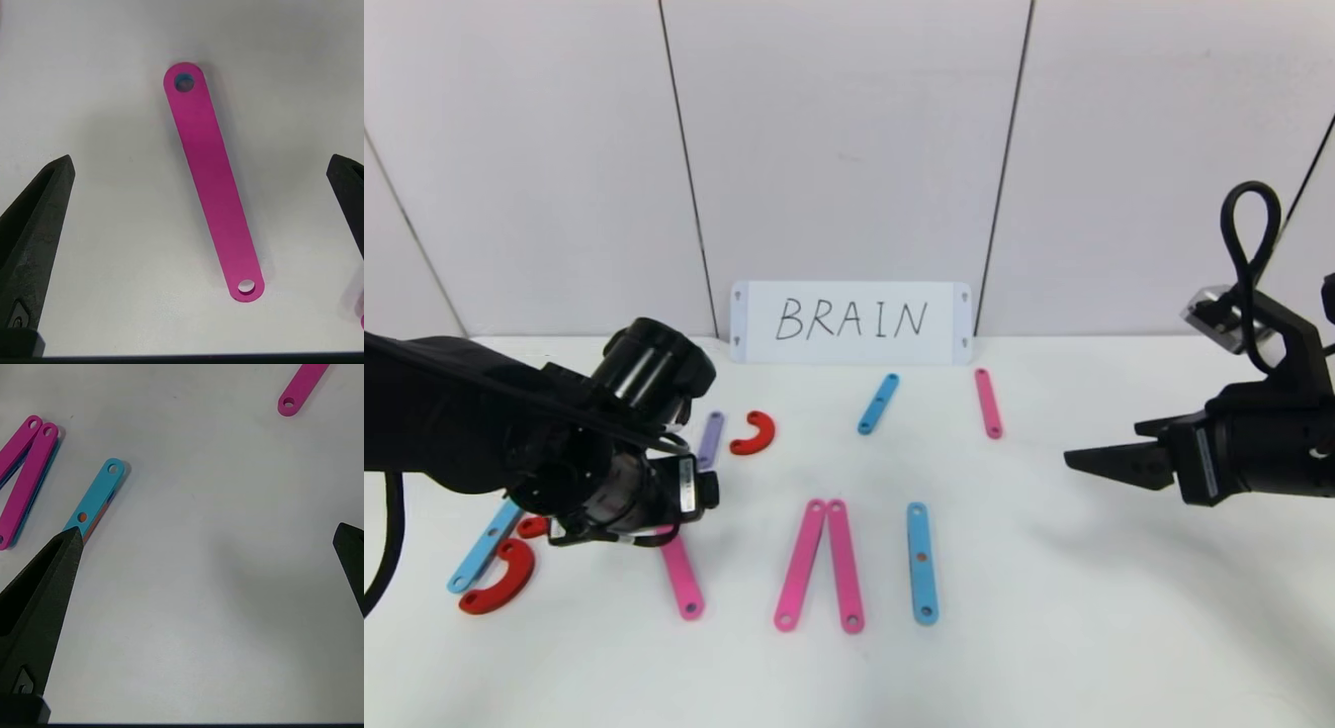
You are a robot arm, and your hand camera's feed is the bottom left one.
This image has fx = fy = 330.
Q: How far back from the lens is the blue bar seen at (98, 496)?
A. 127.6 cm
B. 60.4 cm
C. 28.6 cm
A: C
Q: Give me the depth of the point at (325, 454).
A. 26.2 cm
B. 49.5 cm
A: A
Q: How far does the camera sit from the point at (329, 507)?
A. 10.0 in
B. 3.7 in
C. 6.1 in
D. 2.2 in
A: A
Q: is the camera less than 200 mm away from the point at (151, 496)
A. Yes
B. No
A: B
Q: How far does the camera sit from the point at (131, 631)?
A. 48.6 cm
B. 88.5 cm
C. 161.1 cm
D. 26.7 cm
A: D
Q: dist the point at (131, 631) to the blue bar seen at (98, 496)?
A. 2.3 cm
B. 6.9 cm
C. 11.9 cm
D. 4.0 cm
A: C
